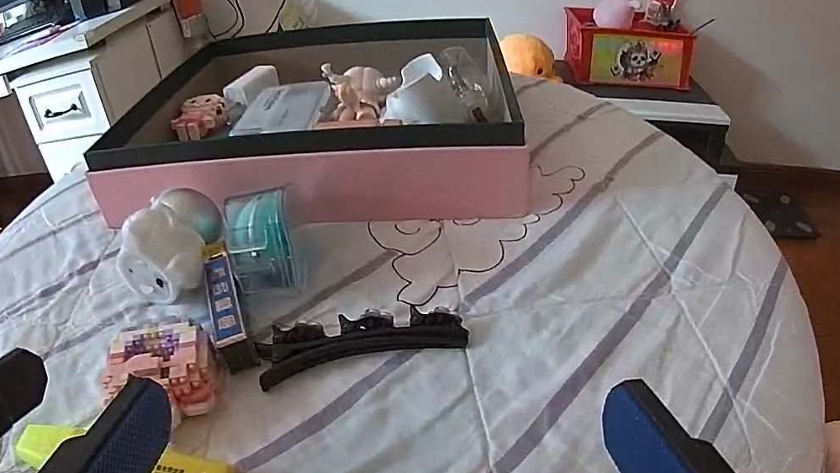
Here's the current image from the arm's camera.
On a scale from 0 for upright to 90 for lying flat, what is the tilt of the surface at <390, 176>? 1 degree
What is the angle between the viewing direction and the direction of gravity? 53 degrees
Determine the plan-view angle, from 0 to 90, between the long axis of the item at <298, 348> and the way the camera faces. 78 degrees
